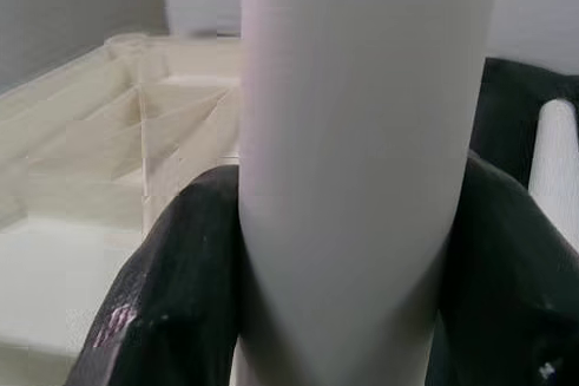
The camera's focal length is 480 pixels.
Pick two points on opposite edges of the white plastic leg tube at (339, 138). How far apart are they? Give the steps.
Real span ~ 3.1 cm
Endpoints: (242, 136), (467, 141)
Span in pixels = sqrt((467 - 242)**2 + (141 - 136)**2) = 225 px
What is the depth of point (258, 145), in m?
0.064
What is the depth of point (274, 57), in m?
0.061
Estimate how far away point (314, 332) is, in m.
0.067
